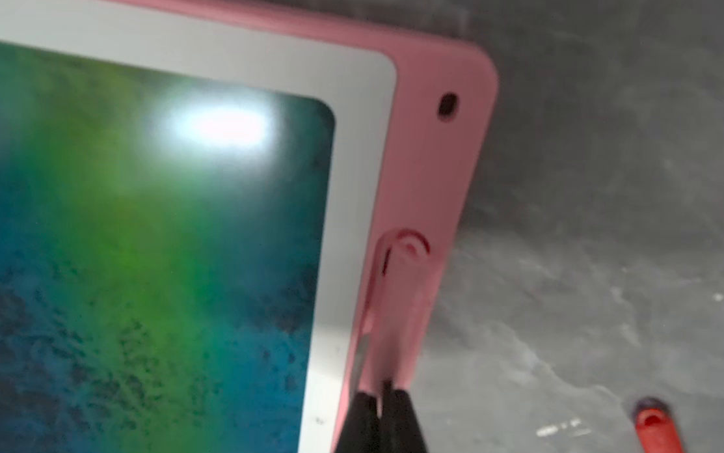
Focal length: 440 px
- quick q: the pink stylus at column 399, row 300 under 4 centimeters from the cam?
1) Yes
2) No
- 2
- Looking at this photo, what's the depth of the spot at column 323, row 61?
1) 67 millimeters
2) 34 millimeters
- 1
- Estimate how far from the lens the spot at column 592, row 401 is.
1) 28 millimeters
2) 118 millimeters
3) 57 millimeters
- 2
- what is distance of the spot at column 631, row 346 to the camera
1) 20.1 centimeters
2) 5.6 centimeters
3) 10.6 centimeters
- 3
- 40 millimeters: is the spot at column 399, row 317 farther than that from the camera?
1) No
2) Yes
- 2
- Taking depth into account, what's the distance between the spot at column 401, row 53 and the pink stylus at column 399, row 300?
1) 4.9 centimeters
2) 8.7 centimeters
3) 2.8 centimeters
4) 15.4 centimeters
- 1
